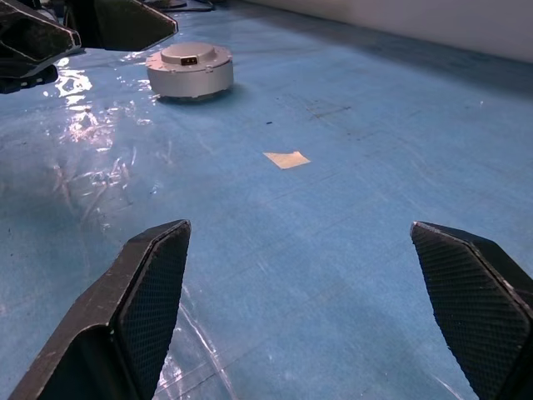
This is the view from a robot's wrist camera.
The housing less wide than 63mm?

no

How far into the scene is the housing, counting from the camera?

317mm

